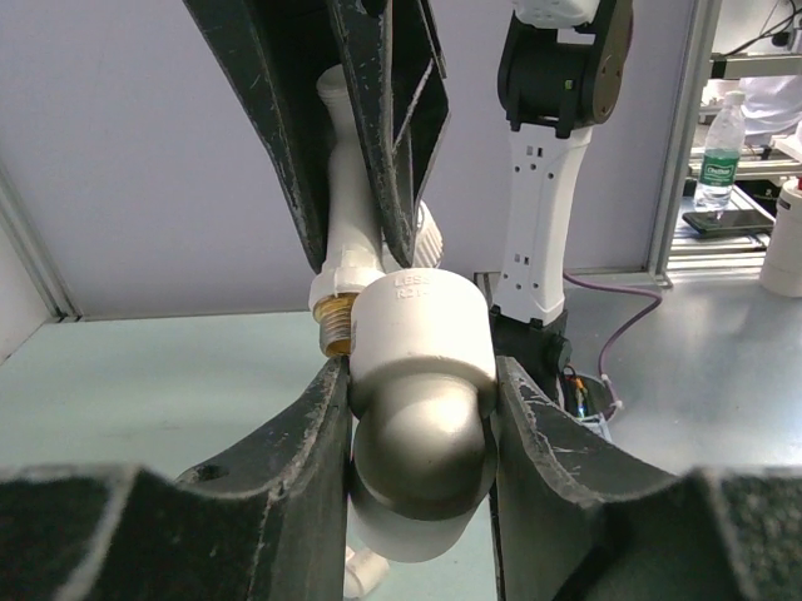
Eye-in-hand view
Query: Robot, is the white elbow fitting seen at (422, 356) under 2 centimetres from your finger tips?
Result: No.
